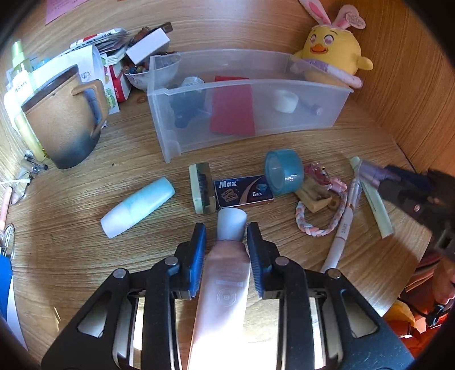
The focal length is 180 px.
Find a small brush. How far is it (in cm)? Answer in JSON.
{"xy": [201, 188], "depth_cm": 12.9}
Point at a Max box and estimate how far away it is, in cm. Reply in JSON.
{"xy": [243, 191], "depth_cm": 14.8}
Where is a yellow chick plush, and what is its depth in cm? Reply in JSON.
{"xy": [331, 54], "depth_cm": 23.4}
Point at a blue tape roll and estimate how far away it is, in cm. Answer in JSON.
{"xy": [284, 172], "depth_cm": 12.8}
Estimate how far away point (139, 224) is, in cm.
13.1
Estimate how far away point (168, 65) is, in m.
0.216
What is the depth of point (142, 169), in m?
0.166
